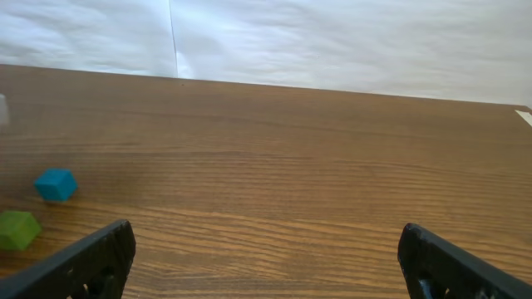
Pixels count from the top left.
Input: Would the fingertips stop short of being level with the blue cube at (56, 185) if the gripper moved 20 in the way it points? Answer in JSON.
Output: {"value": false}
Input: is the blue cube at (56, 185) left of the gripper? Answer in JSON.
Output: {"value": true}
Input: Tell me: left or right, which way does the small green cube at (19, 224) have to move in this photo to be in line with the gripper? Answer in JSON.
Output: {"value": "right"}
